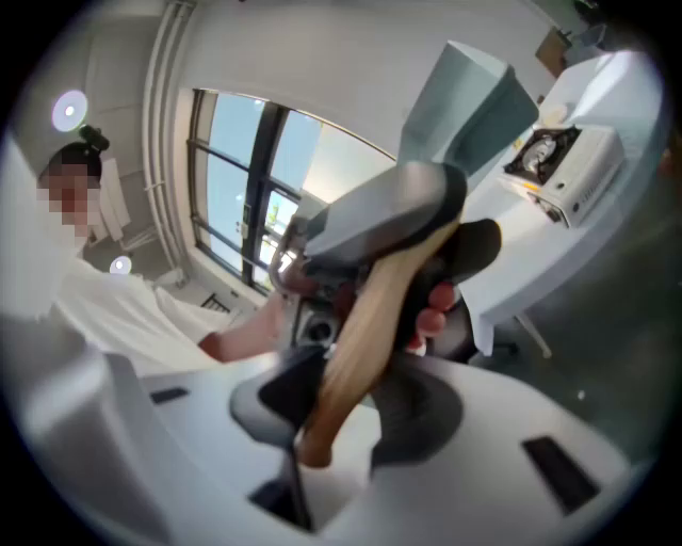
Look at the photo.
Say the depth of point column 278, row 171. Answer in meters. Digits only.
1.74
How far does the camera sit from point column 354, row 180? Answer in meters. Digits only.
1.59
When you look at this picture and think about how far things are from the camera, which would you say is nearer, point column 342, row 172 or point column 367, row 416?
point column 342, row 172
Estimate the distance from the camera to point column 246, row 294. Answer in meters. Digits only.
3.21
Point column 240, row 290 is how far from the camera? Answer in meters. Digits only.
3.19
what depth is point column 255, row 237 at
Answer in meters. Digits only.
2.39
Let me check the distance from point column 255, row 237 to point column 367, row 416. Answer in meters. Digits only.
3.41
How far do you reckon point column 354, row 180 is from point column 342, row 172? Answer in meters. Digits only.
0.16
